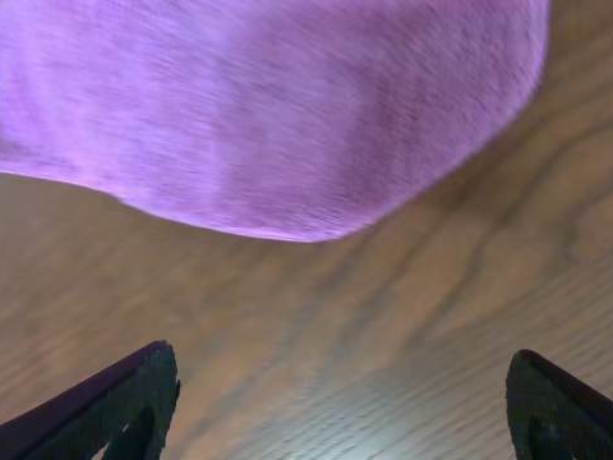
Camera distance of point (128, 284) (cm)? Its depth is about 21.6 centimeters.
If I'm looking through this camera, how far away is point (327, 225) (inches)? 7.0 inches, roughly.
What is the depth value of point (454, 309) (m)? Looks like 0.168 meters.
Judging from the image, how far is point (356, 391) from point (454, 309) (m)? approx 0.055 meters
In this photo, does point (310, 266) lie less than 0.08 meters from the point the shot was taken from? nope
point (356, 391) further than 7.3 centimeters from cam yep
